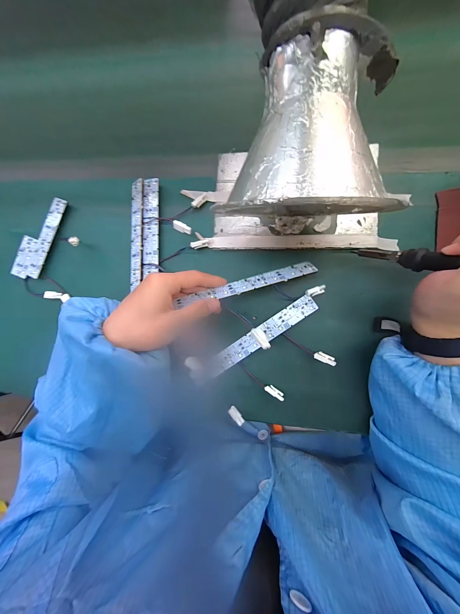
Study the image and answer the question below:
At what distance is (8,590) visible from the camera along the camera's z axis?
19.7cm

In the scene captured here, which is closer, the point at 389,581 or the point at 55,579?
the point at 55,579

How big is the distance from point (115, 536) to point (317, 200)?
1.228 ft

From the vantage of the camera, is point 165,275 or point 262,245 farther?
point 262,245

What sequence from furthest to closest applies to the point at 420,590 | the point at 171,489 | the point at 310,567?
the point at 171,489 > the point at 310,567 > the point at 420,590

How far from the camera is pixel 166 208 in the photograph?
358 mm

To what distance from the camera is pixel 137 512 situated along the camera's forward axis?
291 mm

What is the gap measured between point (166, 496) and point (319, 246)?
1.285ft

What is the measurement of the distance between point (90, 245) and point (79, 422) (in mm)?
259

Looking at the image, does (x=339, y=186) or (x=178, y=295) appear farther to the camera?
(x=178, y=295)

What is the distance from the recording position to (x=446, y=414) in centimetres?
22.2

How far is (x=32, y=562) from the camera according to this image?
0.712 feet

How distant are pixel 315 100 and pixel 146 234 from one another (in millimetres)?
259

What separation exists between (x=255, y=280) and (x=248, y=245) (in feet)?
0.227

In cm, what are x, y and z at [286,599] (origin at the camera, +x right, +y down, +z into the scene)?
(5.1, 26.7, 22.2)

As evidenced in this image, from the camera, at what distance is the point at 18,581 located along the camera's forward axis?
0.203 metres

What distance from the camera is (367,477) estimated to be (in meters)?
0.369

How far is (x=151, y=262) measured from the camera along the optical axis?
1.159ft

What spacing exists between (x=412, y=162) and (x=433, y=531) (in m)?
0.449

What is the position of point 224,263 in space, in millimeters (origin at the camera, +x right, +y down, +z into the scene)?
(-7, -62, 353)

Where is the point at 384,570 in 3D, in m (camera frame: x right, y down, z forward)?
(0.153, 0.261, 0.241)

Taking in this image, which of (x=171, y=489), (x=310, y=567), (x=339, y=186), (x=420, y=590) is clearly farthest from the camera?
(x=171, y=489)

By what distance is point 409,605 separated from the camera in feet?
0.710
